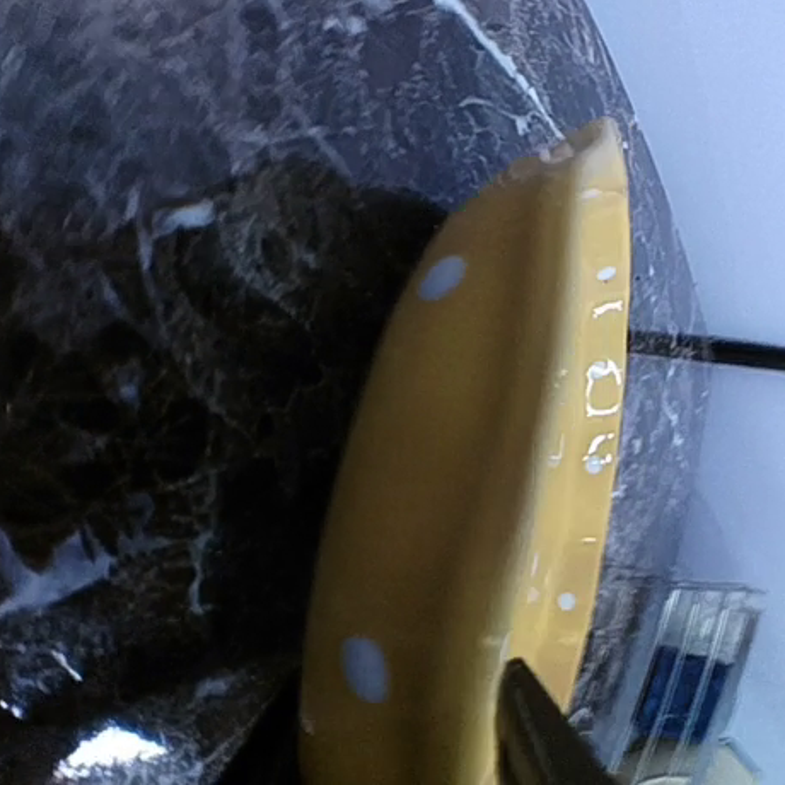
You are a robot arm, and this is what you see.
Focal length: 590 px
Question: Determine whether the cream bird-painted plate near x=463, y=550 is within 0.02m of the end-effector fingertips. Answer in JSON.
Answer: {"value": false}

